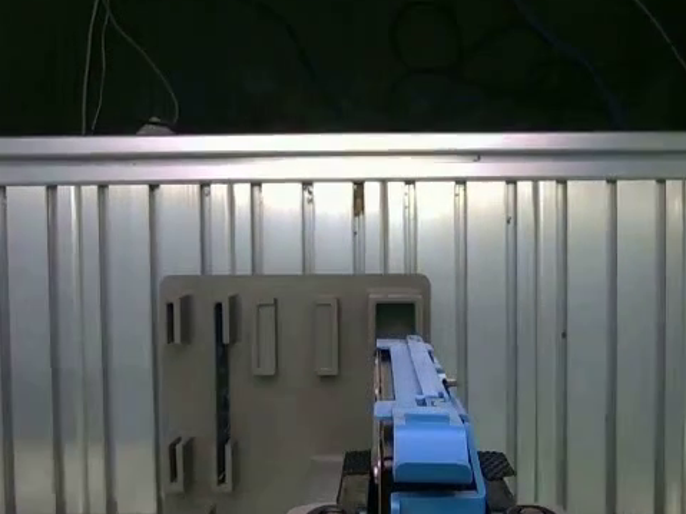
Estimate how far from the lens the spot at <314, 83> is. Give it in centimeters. 127.3 centimeters
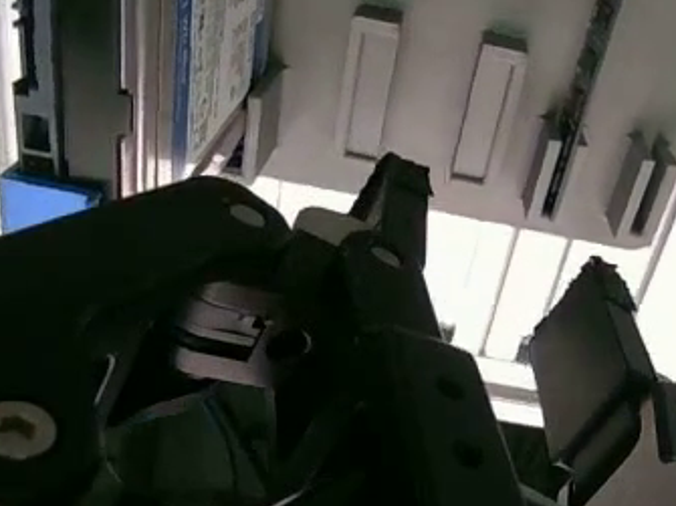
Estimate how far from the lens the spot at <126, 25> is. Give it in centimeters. 16.4 centimeters
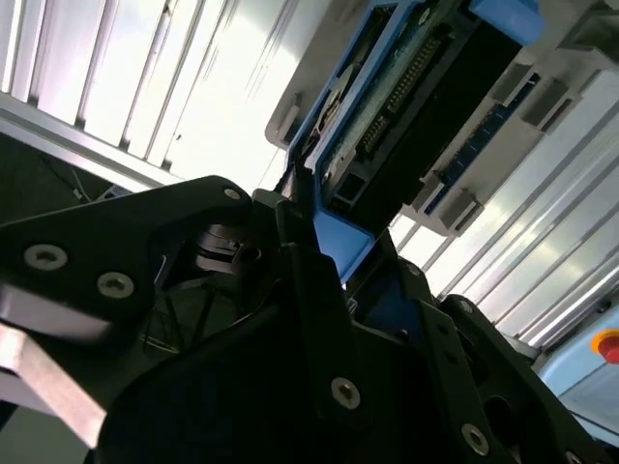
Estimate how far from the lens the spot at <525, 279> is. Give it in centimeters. 41.6 centimeters
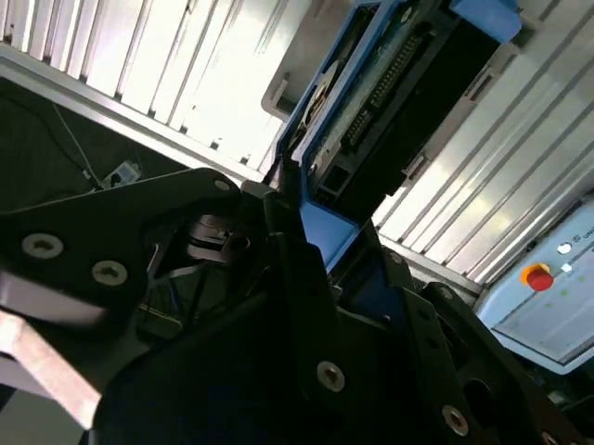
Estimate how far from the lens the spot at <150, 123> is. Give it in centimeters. 43.2 centimeters
